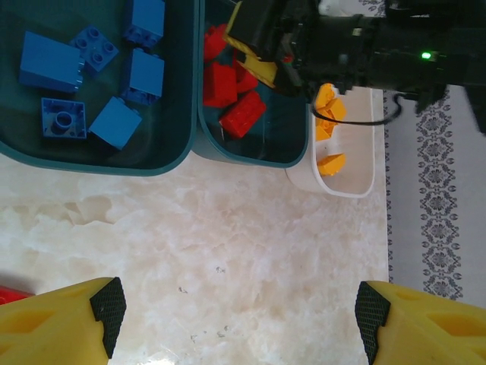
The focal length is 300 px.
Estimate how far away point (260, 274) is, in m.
0.40
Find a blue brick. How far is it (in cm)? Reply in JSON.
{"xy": [99, 51], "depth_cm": 26.8}
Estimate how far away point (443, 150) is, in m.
0.65
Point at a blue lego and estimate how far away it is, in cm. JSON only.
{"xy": [51, 64], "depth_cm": 23.3}
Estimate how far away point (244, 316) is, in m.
0.38
